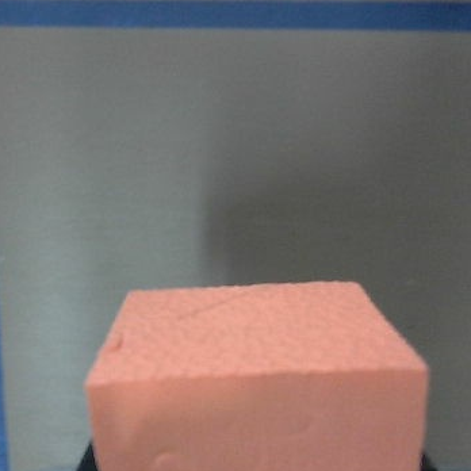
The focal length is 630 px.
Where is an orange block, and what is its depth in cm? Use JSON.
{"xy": [259, 410], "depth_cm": 11.6}
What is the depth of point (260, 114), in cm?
23.1
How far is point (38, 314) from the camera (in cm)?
25.8
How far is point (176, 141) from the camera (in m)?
0.237
